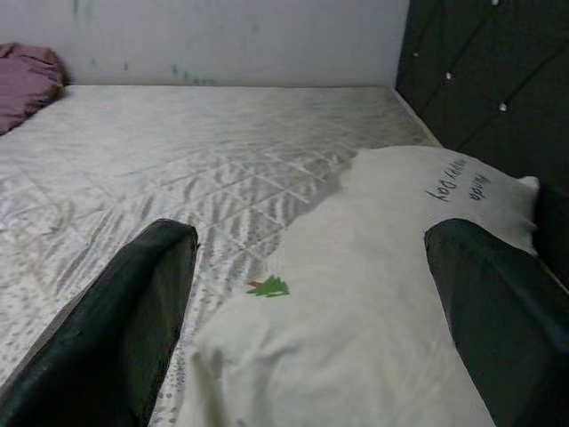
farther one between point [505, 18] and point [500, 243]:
Point [505, 18].
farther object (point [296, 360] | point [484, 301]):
Point [296, 360].
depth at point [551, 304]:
64mm.
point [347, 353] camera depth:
320mm.
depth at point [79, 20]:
1246mm.
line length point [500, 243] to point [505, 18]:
825mm.
